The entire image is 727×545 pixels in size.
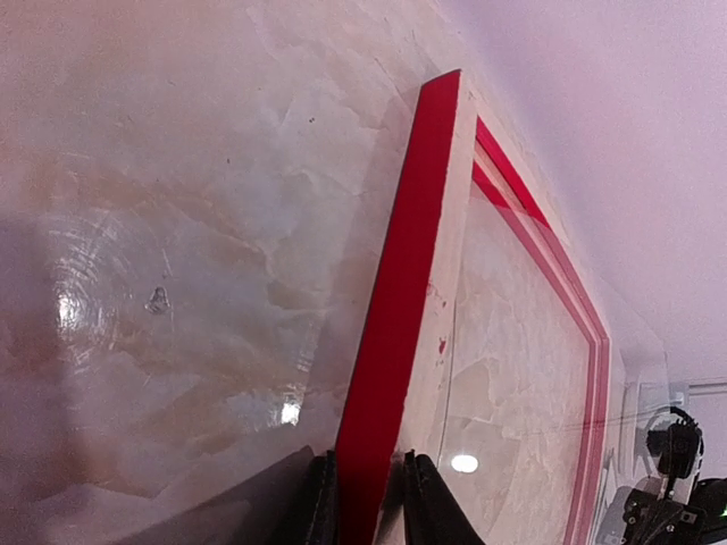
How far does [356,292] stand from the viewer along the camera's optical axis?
0.118 m

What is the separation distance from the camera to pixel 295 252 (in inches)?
4.06

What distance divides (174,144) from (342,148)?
0.179 feet

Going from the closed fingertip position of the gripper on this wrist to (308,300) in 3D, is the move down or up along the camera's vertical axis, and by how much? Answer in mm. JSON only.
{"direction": "up", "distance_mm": 44}

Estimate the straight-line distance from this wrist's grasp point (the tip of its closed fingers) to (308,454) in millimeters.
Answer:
17

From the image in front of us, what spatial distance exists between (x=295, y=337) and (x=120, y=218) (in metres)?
0.051

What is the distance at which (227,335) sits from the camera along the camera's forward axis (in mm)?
86

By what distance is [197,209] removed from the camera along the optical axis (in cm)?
8.4

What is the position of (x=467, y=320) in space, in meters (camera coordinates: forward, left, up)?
(0.162, -0.043, -0.020)

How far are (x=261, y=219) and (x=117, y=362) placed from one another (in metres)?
0.048

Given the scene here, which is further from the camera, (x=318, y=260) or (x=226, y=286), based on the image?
(x=318, y=260)

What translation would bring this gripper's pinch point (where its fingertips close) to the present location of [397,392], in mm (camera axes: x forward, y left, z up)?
(7, -7, 20)

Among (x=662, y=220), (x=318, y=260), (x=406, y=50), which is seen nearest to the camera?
(x=318, y=260)

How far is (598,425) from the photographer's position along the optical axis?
0.323m

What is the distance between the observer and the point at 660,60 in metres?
0.195

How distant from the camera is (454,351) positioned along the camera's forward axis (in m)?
0.153

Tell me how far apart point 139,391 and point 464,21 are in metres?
0.262

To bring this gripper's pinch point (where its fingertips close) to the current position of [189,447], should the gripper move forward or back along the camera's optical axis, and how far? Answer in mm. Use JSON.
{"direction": "back", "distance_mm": 20}

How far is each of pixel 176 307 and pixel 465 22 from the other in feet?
0.798

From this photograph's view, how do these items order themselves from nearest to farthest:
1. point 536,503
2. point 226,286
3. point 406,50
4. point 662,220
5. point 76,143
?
point 76,143 < point 226,286 < point 406,50 < point 536,503 < point 662,220

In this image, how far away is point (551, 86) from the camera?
25.0 centimetres

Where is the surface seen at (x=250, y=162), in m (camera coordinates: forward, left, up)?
(0.095, 0.028, 0.028)

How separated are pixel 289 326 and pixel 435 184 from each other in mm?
67

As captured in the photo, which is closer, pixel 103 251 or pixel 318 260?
pixel 103 251

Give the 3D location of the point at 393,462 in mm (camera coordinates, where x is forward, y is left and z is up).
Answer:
(92, -7, -47)

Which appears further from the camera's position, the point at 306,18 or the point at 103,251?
the point at 306,18

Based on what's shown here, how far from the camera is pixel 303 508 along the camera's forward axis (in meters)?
0.068
